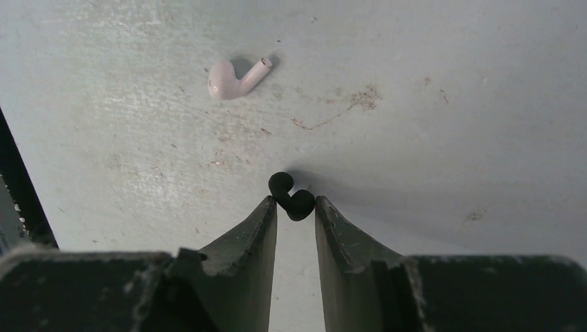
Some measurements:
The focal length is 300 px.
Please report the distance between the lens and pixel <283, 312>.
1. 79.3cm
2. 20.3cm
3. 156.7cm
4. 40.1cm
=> 2.
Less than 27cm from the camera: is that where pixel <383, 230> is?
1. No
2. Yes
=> 2.
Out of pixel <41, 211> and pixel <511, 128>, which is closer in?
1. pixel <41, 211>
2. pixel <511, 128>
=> 2.
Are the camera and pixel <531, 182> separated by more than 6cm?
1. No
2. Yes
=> 2.
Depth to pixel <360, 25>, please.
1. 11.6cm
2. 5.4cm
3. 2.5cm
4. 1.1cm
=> 1.
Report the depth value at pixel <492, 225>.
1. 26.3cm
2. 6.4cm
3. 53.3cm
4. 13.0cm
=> 4.
